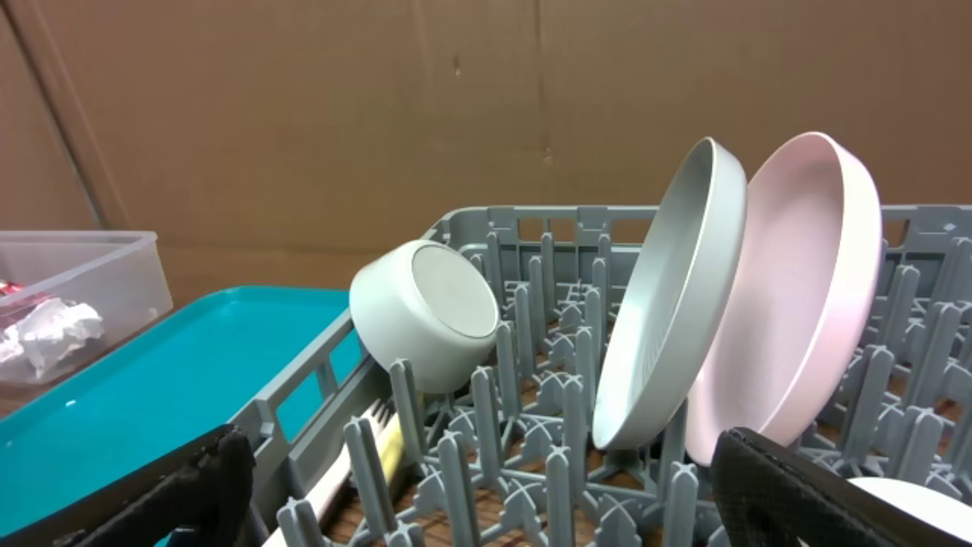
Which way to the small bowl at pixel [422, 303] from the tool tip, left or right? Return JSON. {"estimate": "left"}
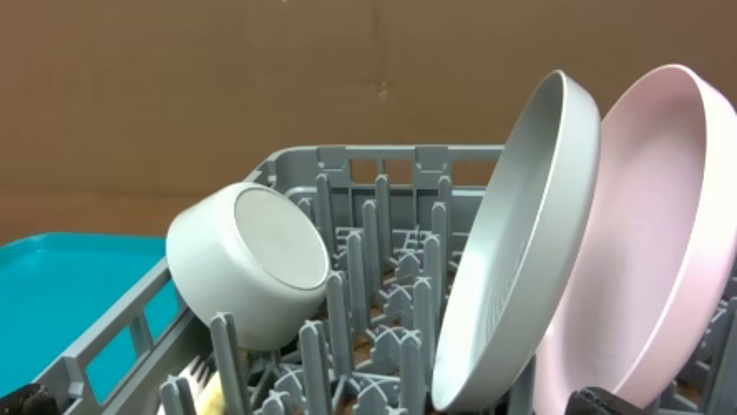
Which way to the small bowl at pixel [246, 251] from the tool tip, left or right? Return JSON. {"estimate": "left"}
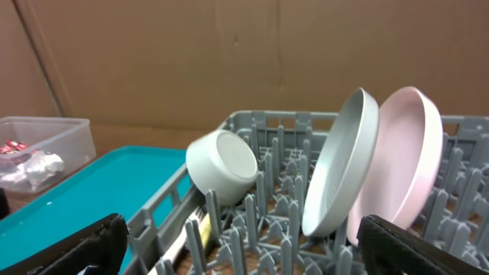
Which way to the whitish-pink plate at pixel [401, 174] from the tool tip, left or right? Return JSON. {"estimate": "right"}
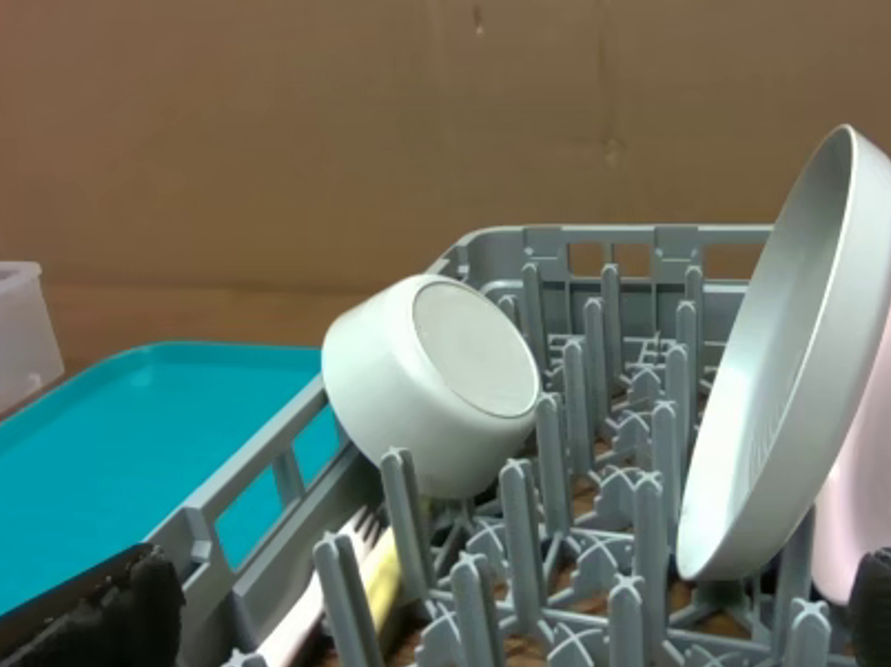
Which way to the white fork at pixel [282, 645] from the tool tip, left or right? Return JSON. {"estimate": "left"}
